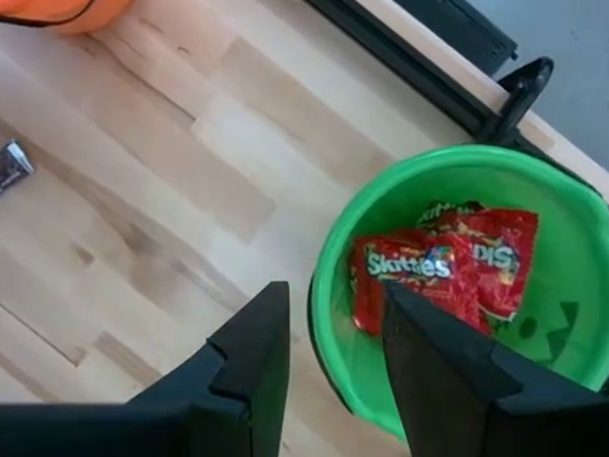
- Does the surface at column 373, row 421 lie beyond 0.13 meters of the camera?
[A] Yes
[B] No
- A
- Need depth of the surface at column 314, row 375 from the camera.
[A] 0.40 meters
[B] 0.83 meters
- A
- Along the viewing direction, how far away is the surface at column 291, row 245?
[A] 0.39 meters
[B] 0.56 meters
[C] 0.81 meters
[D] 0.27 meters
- A
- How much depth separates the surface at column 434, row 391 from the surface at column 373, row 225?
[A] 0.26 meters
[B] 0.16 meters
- A
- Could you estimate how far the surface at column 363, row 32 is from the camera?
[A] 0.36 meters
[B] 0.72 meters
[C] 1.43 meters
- A
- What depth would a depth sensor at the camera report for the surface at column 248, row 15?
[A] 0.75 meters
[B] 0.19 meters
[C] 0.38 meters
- C
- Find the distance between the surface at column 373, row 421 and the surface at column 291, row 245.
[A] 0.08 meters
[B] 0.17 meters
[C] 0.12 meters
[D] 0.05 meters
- B
